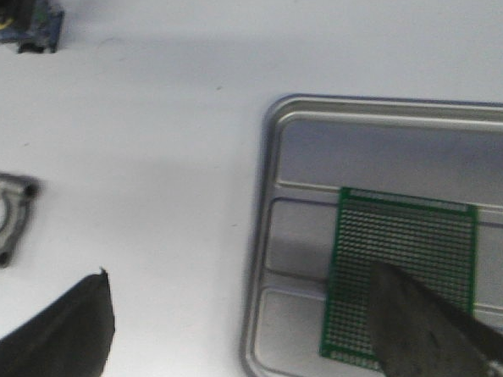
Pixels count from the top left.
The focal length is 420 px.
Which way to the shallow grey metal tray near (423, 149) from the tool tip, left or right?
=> right
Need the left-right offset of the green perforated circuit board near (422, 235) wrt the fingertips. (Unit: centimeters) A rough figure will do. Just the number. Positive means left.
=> -8
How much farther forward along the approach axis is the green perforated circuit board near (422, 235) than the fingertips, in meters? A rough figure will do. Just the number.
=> 0.08
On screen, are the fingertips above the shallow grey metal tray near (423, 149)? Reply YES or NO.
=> NO
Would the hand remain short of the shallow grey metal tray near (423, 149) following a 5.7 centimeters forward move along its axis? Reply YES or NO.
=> YES
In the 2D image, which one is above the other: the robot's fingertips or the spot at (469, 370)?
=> the robot's fingertips
